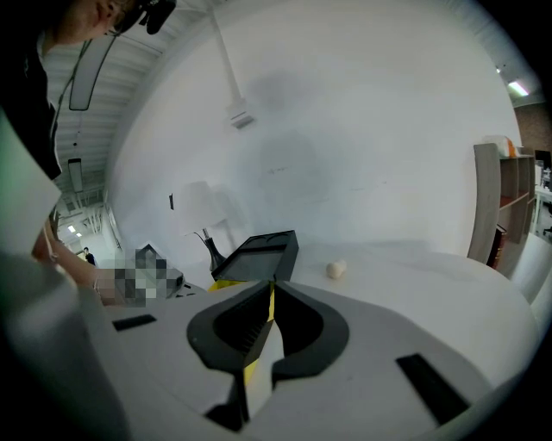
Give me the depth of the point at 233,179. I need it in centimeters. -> 53.5 cm.
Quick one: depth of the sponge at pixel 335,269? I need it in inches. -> 11.4 in.
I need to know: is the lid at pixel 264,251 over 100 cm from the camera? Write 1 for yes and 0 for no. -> 0
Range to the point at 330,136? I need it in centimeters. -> 37.8 cm.
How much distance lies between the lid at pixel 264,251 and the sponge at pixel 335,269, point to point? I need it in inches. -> 9.3 in.
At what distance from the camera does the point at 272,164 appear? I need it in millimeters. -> 467 mm.
